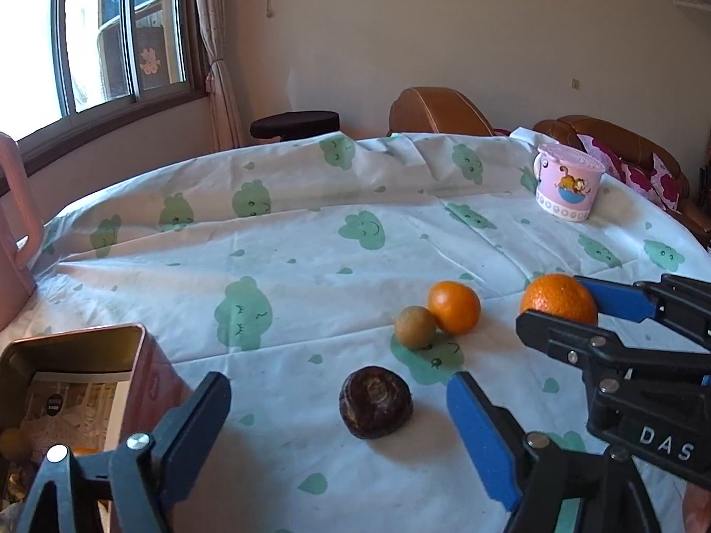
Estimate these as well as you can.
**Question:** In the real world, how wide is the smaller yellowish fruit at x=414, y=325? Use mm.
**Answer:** About 26 mm

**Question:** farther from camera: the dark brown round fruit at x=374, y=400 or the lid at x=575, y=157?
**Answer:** The lid

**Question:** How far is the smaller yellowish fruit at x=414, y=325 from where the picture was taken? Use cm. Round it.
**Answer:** About 18 cm

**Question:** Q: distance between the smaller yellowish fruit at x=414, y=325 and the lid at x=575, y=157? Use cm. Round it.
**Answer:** About 35 cm

